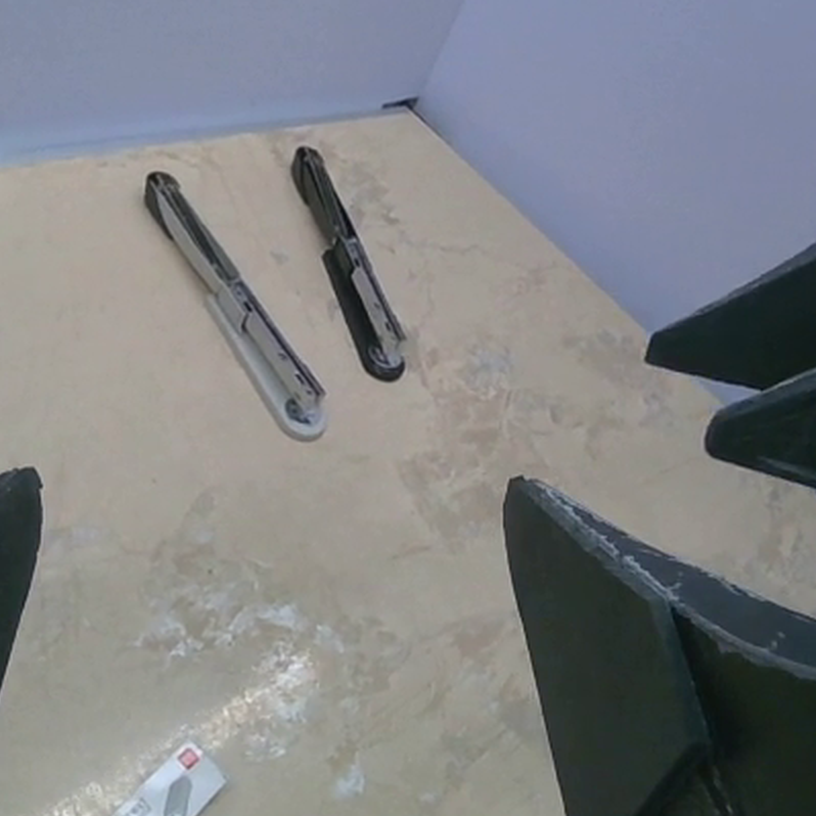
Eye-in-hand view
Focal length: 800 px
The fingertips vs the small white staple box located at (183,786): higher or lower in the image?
higher
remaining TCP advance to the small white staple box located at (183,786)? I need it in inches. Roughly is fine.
1 in
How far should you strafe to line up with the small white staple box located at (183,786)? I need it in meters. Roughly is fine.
0.06 m to the left
